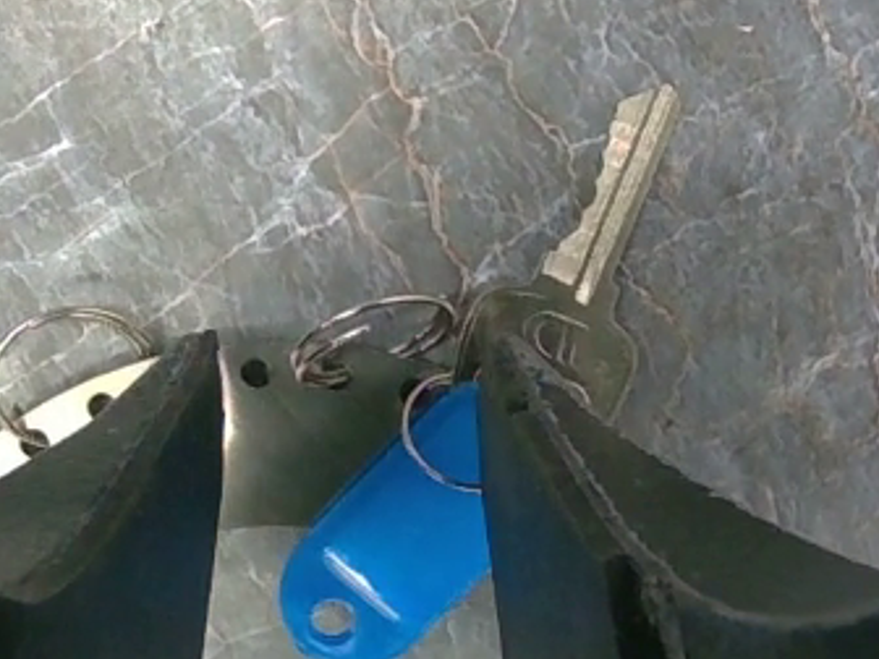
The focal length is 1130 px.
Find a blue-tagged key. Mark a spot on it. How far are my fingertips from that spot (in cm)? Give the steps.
Where the fingertips would meet: pixel (348, 356), depth ≈ 15.0 cm
Blue-tagged key: pixel (385, 566), depth ≈ 14.9 cm
Ahead = object depth - fingertip depth = 14.9 - 15.0 = -0.1 cm
Right of the fingertips ≈ 0.5 cm
Down from the fingertips ≈ 2.8 cm
Straight-line distance = √(ahead² + right² + down²) = √((-0.1)² + 0.5² + 2.8²) = 2.8 cm
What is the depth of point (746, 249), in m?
0.159
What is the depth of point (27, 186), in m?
0.165
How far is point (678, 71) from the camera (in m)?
0.157
